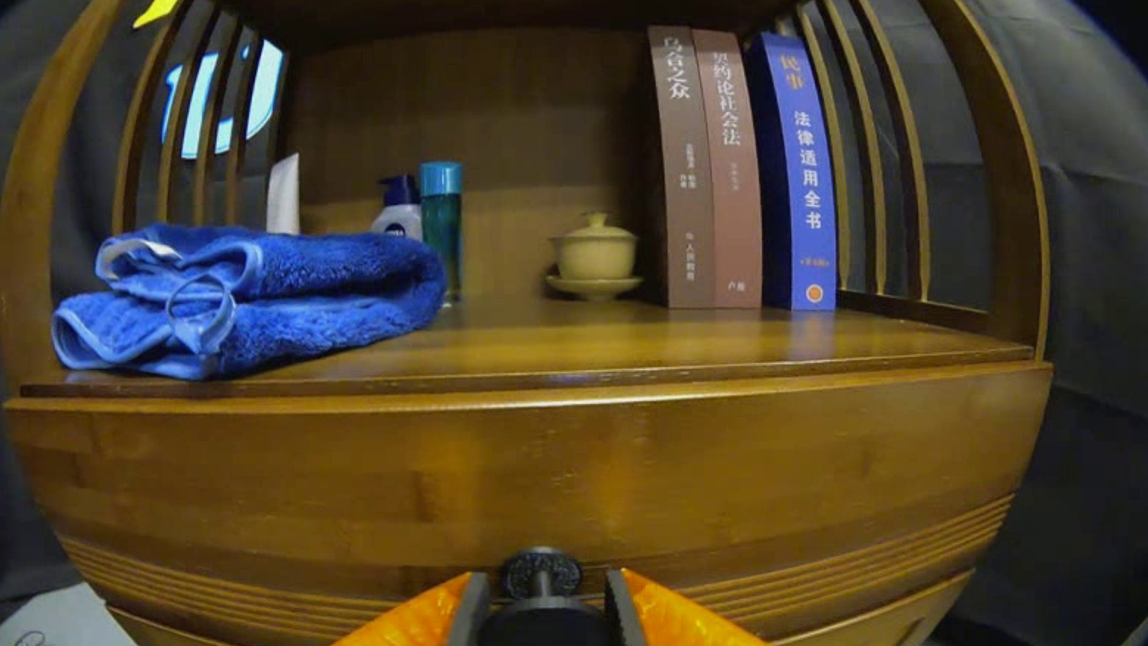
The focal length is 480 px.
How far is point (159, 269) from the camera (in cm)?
18.1
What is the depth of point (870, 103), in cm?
26.0
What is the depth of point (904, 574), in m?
0.16
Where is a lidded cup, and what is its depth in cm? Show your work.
Position in the image: (596, 252)
Edge pixels: (555, 260), (636, 252)
Span in the image = sqrt((636 - 555)^2 + (260 - 252)^2) = 81 px
True span ≈ 6.9 cm
Distance from the camera = focal length * true span / span in the image = 480 * 6.9 / 81 = 40.9 cm
